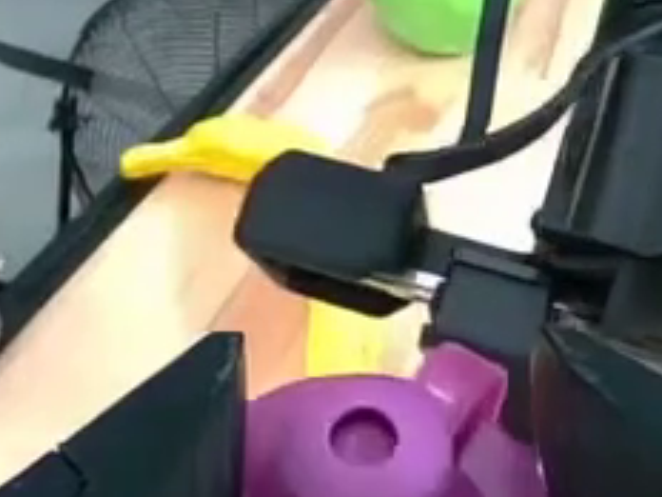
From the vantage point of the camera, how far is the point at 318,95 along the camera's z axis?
459 mm

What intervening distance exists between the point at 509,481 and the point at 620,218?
69mm

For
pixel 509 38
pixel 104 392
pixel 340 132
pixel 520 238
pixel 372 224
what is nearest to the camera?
pixel 372 224

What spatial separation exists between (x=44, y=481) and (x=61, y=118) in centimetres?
125.5

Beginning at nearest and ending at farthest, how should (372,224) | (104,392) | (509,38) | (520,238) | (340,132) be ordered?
1. (372,224)
2. (104,392)
3. (520,238)
4. (340,132)
5. (509,38)

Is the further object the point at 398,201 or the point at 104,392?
the point at 104,392

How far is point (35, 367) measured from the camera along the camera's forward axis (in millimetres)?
343

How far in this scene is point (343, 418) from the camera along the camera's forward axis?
0.300ft

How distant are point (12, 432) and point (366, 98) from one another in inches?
9.08

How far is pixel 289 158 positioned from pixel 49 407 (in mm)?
166

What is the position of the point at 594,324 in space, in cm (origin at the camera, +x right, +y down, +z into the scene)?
(5.6, 1.6, 19.7)

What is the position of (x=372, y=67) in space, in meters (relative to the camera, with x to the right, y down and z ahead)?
(0.021, -0.093, 0.474)

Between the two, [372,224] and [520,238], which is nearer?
[372,224]

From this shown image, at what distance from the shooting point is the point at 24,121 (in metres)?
1.81

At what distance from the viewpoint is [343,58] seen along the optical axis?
18.93 inches

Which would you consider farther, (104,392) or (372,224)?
(104,392)

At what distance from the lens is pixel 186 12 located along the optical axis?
3.633 ft

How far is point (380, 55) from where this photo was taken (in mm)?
482

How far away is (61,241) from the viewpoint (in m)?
0.39

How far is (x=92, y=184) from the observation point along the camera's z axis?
1.28 m

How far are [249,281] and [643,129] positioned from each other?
0.773ft

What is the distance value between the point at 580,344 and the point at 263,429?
0.114ft

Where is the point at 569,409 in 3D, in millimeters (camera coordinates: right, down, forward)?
(24, 16, 95)
